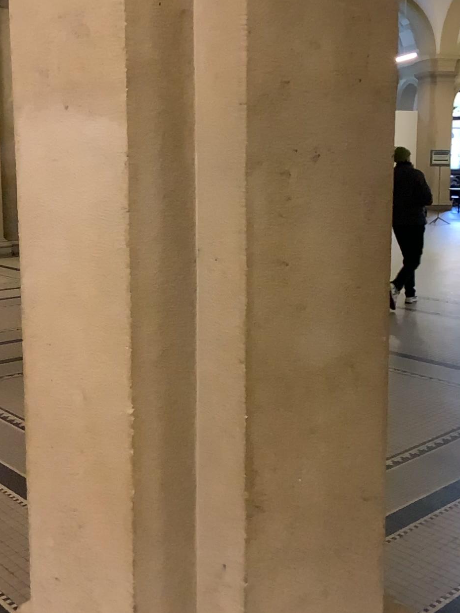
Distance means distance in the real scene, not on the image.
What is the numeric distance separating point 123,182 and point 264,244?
35cm

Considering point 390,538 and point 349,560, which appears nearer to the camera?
point 349,560

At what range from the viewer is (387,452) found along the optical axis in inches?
169

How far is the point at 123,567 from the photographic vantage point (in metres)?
1.95

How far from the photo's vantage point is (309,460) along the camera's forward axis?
78.1 inches

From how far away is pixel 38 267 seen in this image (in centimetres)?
203

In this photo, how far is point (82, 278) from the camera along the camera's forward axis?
196cm

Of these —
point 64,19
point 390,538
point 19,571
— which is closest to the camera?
point 64,19

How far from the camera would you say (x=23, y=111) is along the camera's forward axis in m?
1.95

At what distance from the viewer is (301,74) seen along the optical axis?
1779mm

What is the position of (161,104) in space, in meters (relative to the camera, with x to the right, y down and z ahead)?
(-0.16, -0.46, 1.78)

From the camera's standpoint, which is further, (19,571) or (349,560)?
(19,571)

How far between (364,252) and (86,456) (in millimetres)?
872

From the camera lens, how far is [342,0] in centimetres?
182

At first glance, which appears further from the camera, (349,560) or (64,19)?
(349,560)

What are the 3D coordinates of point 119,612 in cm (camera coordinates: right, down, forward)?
(-26, 74, 198)

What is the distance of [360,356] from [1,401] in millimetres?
3489

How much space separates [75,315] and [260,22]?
842 mm

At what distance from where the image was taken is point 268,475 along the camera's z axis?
1906 mm

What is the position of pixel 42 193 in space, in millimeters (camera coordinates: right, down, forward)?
(-468, -283, 1977)

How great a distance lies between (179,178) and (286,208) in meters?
0.26

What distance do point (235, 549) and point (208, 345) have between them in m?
0.49

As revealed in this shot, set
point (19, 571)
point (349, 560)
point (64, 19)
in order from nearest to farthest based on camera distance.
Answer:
point (64, 19) < point (349, 560) < point (19, 571)
